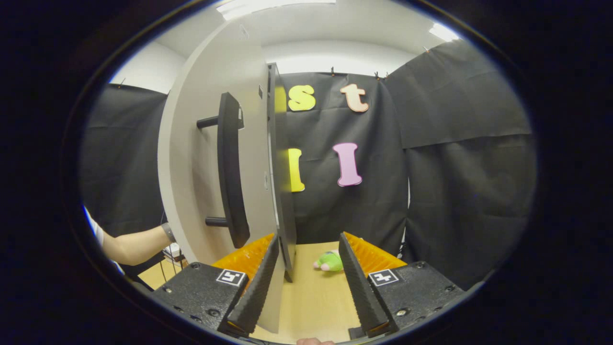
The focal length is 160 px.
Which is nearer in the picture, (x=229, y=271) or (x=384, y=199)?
(x=229, y=271)

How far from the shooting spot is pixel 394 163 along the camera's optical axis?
31.52 inches

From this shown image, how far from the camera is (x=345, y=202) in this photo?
0.785 meters

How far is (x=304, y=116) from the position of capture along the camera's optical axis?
73.7cm

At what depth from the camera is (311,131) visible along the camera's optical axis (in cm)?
74.4

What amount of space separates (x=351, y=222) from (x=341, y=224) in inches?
2.23

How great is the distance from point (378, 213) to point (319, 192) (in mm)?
391

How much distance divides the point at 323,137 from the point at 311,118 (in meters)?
0.131

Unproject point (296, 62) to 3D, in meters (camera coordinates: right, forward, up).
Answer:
(-0.078, 0.784, 0.890)

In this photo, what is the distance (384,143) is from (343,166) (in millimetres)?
311

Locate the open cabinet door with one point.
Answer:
[210, 163]

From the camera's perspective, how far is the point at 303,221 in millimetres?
772

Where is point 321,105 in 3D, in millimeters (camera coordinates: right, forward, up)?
(75, 743, 428)

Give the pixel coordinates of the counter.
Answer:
[311, 302]

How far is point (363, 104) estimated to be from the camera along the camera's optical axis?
762 mm

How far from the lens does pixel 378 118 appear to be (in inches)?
31.00

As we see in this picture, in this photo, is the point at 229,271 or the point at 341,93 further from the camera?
the point at 341,93

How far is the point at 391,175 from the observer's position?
0.803 metres

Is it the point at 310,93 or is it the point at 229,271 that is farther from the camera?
the point at 310,93
